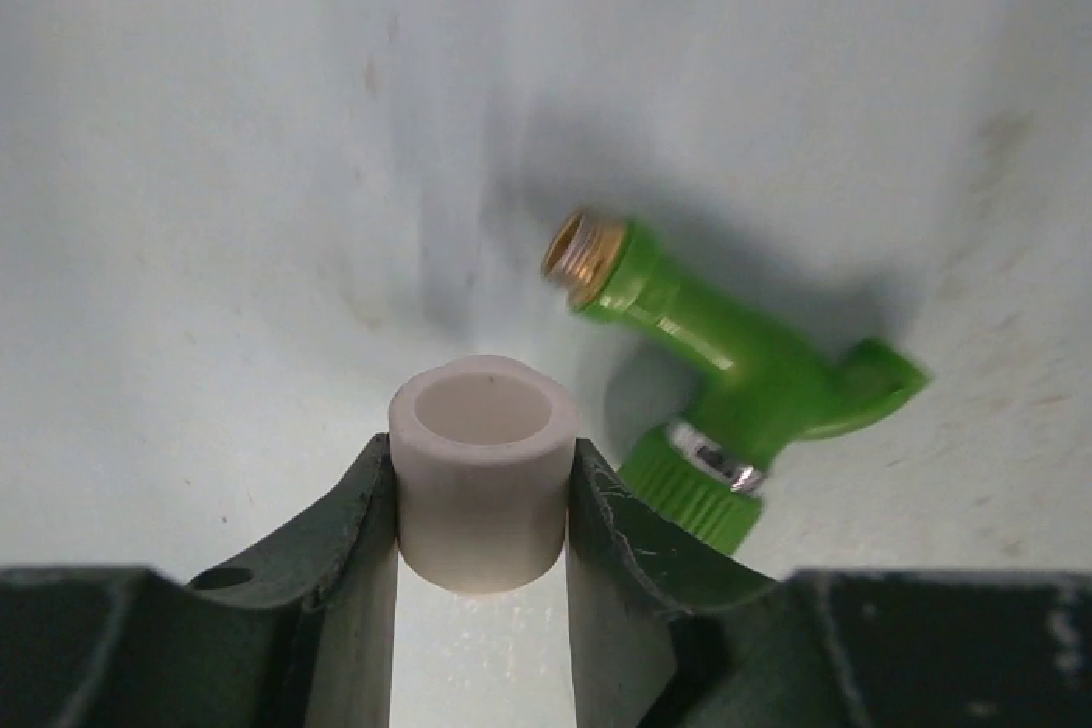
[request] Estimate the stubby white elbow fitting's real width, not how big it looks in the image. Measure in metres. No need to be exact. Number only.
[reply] 0.03
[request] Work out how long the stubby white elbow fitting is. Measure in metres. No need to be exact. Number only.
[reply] 0.05
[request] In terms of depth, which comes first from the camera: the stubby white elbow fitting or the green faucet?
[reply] stubby white elbow fitting
